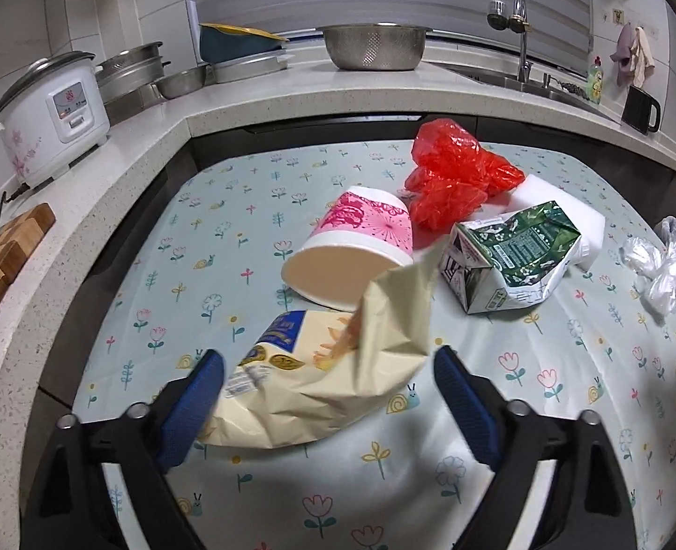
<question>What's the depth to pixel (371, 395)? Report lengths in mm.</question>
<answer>The camera is 89 millimeters from pixel (371, 395).</answer>
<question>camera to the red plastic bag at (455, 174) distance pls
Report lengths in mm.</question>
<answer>I'd say 195 millimeters.</answer>
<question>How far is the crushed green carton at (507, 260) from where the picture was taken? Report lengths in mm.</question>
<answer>Depth: 180 millimeters.</answer>
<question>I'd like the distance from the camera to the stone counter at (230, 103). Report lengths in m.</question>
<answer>Roughly 0.379 meters from the viewpoint.</answer>
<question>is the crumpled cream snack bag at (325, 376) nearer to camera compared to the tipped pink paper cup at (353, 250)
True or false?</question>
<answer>true</answer>
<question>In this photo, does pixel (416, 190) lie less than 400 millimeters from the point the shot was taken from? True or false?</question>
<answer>true</answer>
